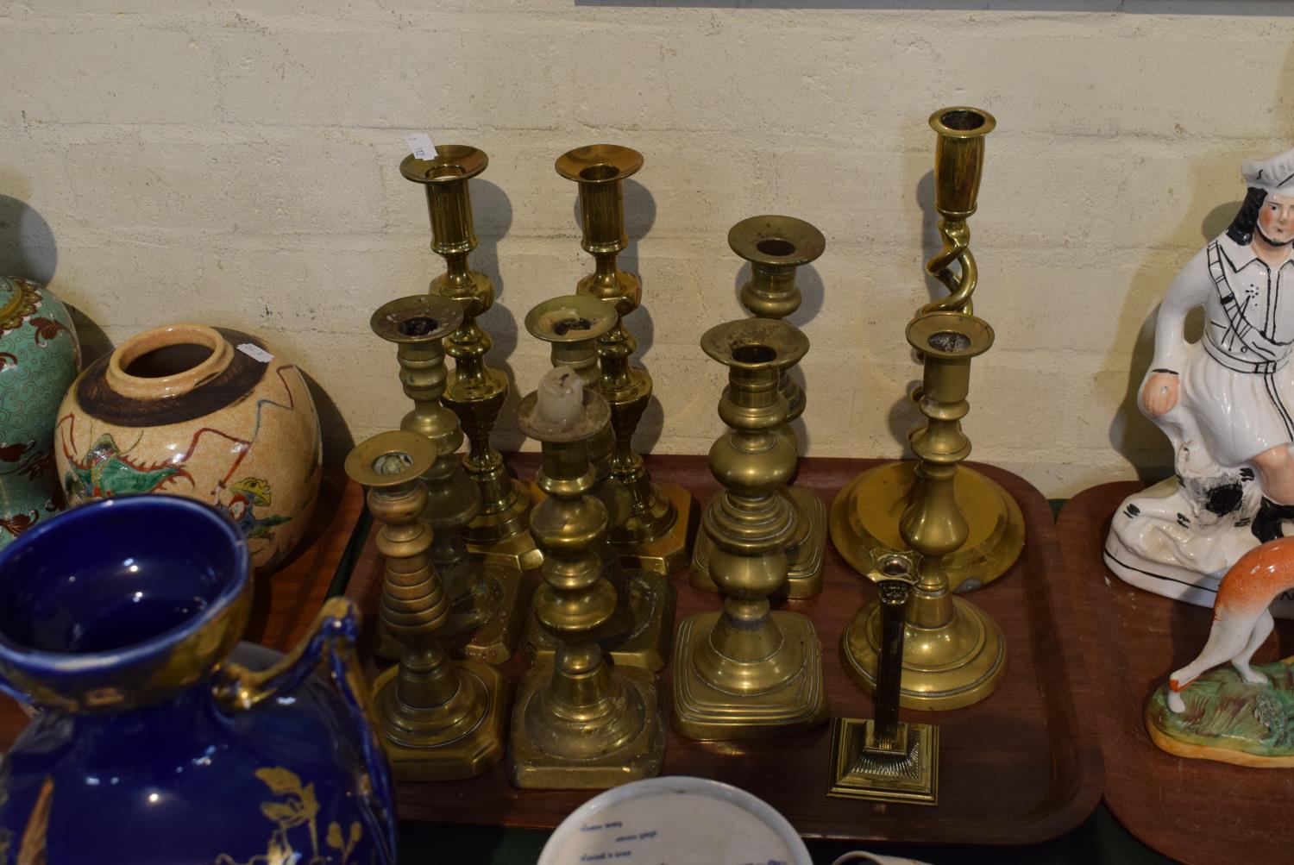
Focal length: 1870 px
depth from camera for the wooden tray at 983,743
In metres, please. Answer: I'd estimate 1.125 m.
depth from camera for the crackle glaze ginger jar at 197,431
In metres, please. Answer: I'd estimate 1.184 m.
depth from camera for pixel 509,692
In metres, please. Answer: I'd estimate 1.147 m.
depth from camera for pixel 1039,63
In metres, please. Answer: I'd estimate 1.171 m.
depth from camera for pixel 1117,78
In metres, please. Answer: I'd estimate 1.172 m.
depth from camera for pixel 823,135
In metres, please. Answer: I'd estimate 1.211 m.
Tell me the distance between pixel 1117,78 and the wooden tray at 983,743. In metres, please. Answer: About 0.421 m.
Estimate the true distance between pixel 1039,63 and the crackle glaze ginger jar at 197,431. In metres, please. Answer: My estimate is 0.577 m.
